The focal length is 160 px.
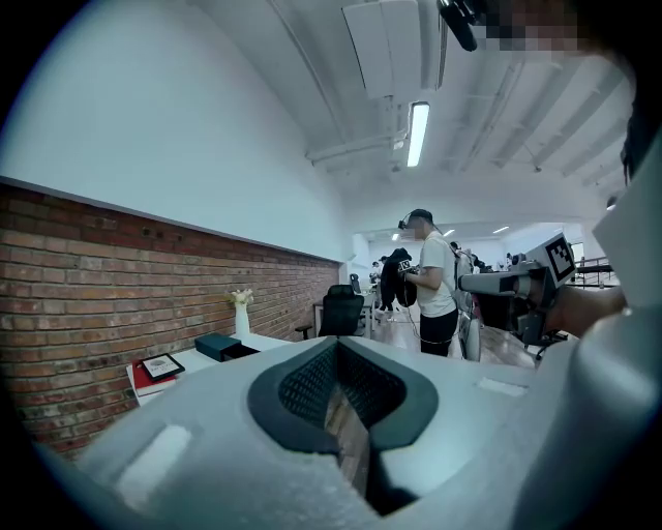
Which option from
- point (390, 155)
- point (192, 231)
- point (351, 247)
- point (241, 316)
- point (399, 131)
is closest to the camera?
point (192, 231)

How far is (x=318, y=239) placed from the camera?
85.08 inches

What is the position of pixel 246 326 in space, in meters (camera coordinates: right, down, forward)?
(-0.574, 0.432, 0.923)

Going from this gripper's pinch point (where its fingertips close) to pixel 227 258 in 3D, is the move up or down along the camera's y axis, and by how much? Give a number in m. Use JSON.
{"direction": "up", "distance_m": 0.079}

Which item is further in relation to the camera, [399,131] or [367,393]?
[399,131]

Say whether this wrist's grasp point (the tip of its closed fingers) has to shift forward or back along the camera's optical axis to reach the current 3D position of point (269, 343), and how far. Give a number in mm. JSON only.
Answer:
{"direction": "forward", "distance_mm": 776}

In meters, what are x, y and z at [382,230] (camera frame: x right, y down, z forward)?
(1.116, -0.716, 3.404)

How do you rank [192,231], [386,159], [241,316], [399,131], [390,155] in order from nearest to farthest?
[192,231]
[241,316]
[399,131]
[390,155]
[386,159]

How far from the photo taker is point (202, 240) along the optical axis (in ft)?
2.625

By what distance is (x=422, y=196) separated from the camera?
3.081m

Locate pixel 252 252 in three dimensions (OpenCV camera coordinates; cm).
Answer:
(-66.5, -8.2, 121.8)

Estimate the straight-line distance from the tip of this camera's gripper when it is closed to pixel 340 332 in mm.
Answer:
1747

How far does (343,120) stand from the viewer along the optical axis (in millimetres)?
1800

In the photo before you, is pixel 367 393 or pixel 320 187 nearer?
pixel 367 393

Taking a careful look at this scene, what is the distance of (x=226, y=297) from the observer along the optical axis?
0.941m

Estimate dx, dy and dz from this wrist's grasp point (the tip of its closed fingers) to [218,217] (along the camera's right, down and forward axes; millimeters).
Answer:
(-680, -314, 675)

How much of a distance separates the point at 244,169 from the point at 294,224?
74.6 cm

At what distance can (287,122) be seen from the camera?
145.5cm

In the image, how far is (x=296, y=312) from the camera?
1.773 metres

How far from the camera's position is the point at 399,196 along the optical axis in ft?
10.609

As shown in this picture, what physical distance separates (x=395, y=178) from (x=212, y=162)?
3.499 meters

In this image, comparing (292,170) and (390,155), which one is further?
(390,155)

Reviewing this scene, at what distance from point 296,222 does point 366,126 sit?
188.3 cm

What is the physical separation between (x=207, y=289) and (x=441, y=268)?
1548 mm

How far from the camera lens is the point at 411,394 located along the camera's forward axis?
4.1cm

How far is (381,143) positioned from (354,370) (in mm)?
2358

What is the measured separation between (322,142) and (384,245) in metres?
4.439
